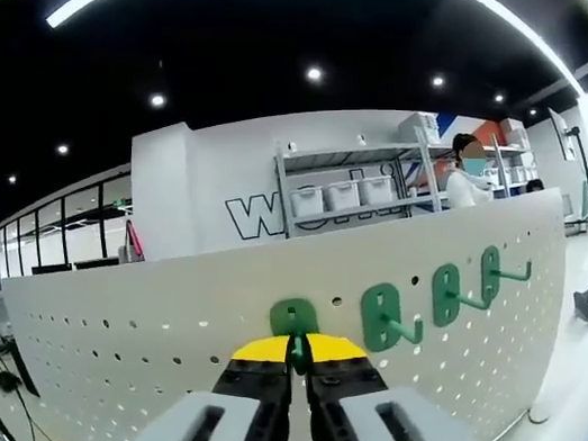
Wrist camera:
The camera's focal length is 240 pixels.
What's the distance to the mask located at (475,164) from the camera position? 3.8 ft
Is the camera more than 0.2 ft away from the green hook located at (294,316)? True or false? true
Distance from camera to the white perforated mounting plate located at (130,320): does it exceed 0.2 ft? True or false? true
